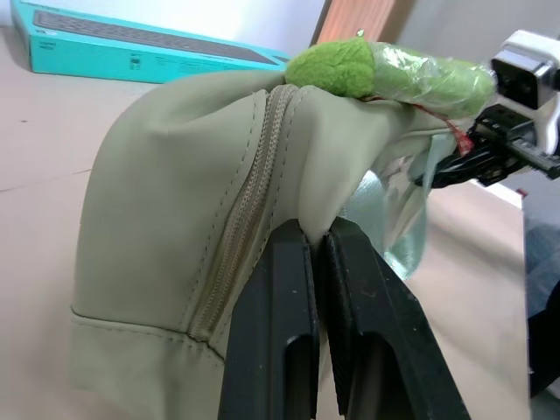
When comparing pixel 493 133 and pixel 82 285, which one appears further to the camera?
pixel 493 133

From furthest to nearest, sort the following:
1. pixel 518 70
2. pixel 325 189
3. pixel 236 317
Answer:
1. pixel 518 70
2. pixel 325 189
3. pixel 236 317

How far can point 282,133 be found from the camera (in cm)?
9.7

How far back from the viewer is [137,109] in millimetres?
105

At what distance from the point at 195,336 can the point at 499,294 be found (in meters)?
0.353

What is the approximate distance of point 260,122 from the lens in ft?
0.323

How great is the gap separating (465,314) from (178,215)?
0.293 meters

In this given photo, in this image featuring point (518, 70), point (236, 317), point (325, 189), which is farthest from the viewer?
point (518, 70)

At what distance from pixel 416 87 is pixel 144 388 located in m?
0.134

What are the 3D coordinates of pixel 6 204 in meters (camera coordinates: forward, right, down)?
(0.222, -0.182, -0.004)

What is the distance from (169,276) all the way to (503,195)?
0.721m

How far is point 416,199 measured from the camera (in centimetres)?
19.0

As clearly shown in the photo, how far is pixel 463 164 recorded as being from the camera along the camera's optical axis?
0.280 metres

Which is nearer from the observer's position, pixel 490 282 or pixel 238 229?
pixel 238 229

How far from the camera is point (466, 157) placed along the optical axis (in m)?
0.281

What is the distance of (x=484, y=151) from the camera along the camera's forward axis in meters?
0.281

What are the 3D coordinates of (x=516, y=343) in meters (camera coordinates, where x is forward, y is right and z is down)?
(0.297, 0.202, 0.116)

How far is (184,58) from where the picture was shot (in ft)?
1.630

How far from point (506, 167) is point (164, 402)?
0.989 ft

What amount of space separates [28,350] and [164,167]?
0.122 meters

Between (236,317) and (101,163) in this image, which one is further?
(101,163)

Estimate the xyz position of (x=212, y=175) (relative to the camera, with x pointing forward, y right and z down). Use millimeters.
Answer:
(99, -20, -10)

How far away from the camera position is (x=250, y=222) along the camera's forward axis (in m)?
0.102
